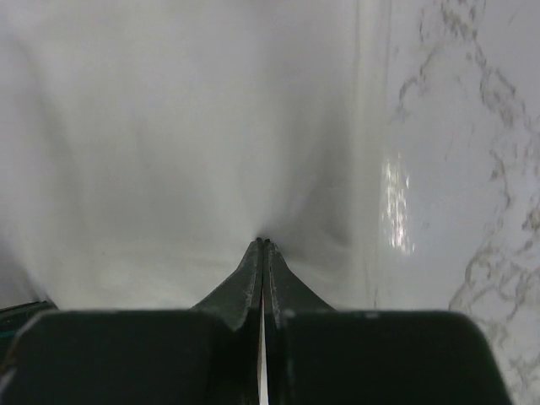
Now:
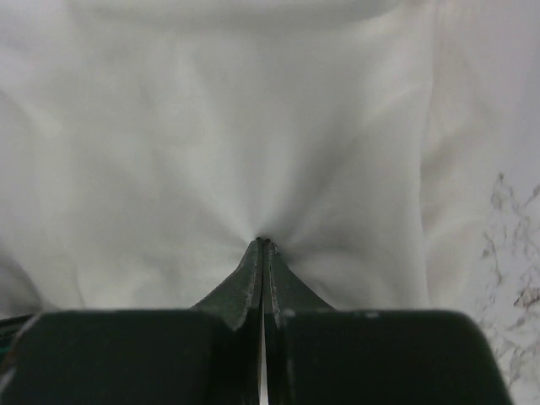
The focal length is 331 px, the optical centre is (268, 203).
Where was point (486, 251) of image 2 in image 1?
[495, 173]
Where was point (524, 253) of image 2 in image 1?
[534, 172]
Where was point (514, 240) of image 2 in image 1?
[524, 159]
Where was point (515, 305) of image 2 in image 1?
[524, 228]
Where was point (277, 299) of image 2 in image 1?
on the gripper
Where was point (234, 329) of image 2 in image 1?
on the gripper
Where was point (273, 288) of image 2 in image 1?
on the gripper
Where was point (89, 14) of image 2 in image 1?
out of view
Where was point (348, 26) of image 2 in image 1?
out of view
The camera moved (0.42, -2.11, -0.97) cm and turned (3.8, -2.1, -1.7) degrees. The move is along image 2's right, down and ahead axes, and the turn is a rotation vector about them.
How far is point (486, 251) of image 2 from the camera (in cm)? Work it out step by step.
Match in image 1: (495, 173)
Lens distortion: small
With the camera's turn undone = (495, 173) rotated by (-3.8, 2.1, 1.7) degrees = (513, 202)
Shift in y = 202 - 251 = -49 px
Pixels from centre = 202 - 203 = -1 px
Depth = (focal length * move down - pixels from centre * move ahead) / shift = (331 * (-2.11) - (-1) * (-0.97)) / (-49) = (-698.41 - 0.97) / (-49) = -699.38 / (-49) = 14.3 cm
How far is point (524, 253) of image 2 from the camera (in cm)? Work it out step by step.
Match in image 1: (534, 172)
Lens distortion: small
With the camera's turn undone = (534, 172) rotated by (-3.8, 2.1, 1.7) degrees = (554, 202)
Shift in y = 202 - 253 = -51 px
Pixels from centre = 202 - 203 = -1 px
Depth = (focal length * move down - pixels from centre * move ahead) / shift = (331 * (-2.11) - (-1) * (-0.97)) / (-51) = (-698.41 - 0.97) / (-51) = -699.38 / (-51) = 13.7 cm
